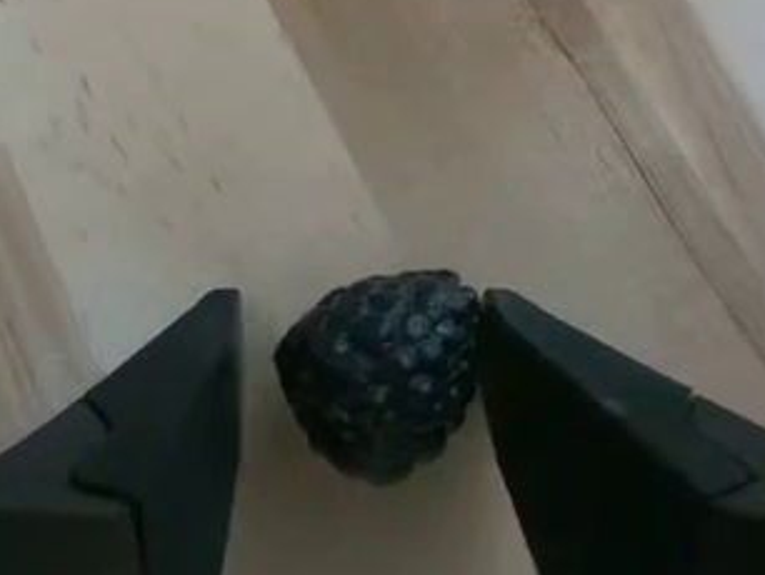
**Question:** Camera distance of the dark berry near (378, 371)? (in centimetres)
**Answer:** 9.8

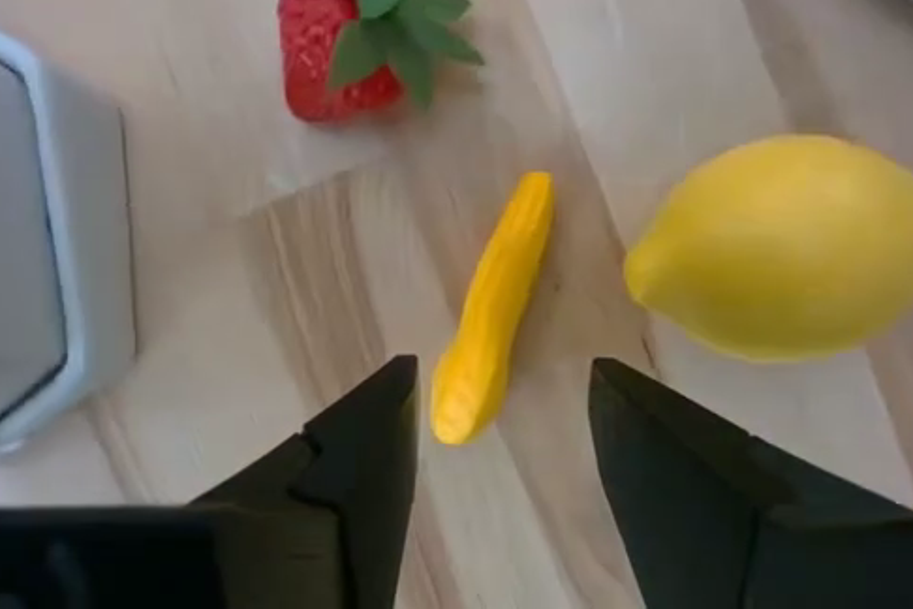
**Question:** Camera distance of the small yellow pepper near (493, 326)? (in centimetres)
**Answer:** 13.7

